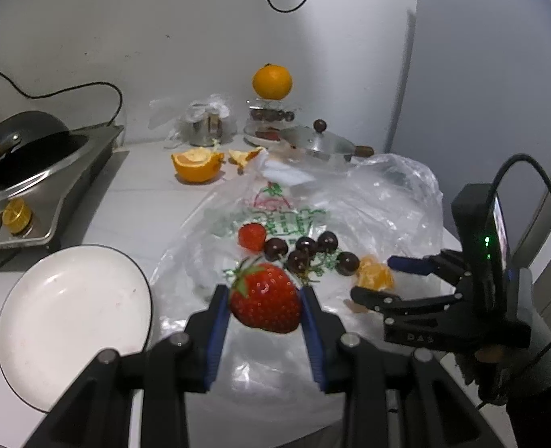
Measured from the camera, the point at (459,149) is 45 cm away.
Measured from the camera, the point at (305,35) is 57 cm away.
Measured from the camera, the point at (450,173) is 49 cm away.
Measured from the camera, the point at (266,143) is 58 cm away.
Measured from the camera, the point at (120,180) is 40 cm away.
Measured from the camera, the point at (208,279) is 25 cm away.
